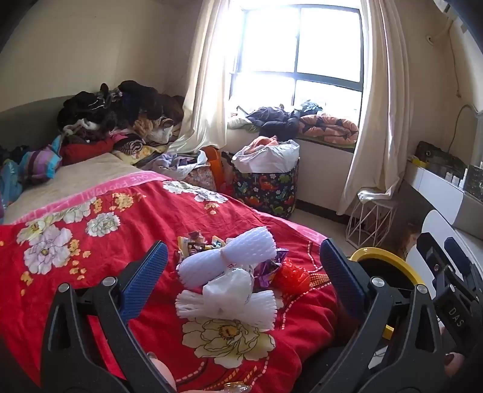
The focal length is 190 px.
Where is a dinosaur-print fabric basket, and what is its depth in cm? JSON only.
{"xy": [269, 193], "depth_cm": 132.0}
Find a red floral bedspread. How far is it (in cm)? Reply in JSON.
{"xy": [101, 247], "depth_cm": 30.9}
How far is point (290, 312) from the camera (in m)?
0.247
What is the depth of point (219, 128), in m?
1.778
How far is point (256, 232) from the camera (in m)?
0.255
